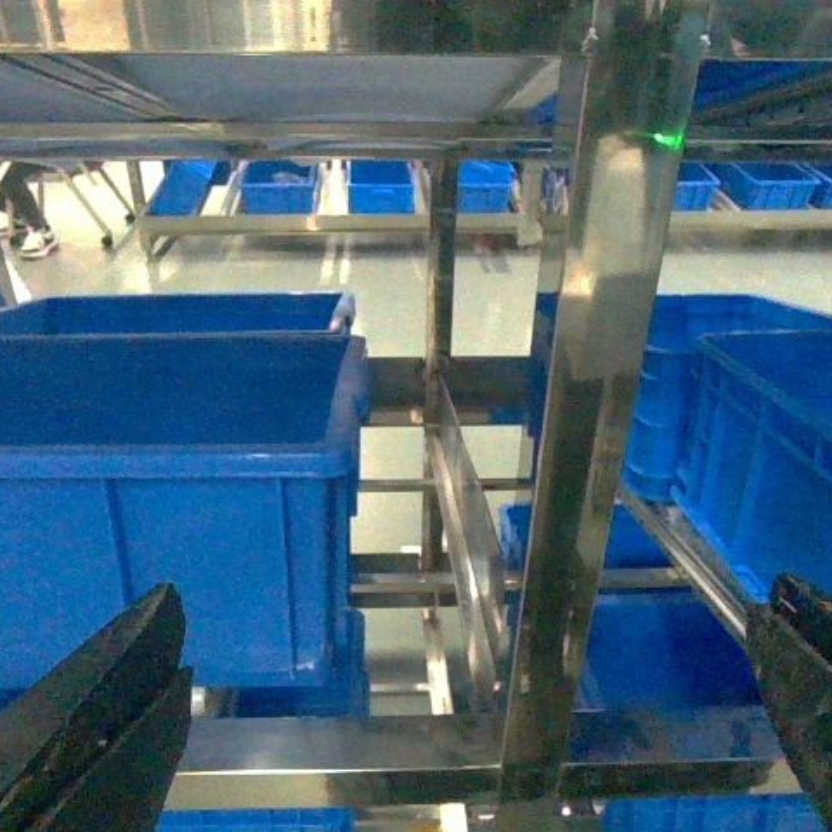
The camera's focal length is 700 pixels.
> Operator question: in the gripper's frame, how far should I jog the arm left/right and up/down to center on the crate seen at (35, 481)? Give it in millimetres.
The alignment correction needed for the crate seen at (35, 481) in the gripper's frame is 222 millimeters to the left and 154 millimeters down.
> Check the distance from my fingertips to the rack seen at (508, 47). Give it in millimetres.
From the fingertips, the distance to the rack seen at (508, 47) comes to 196 millimeters.
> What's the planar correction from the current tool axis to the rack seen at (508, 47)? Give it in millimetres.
In the gripper's frame, pointing the fingers straight at the rack seen at (508, 47) calls for a shift of 23 millimeters to the right and 63 millimeters up.
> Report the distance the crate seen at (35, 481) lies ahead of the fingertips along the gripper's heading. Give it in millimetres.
Along the tool axis, the crate seen at (35, 481) sits beyond the tool tip by 253 millimeters.
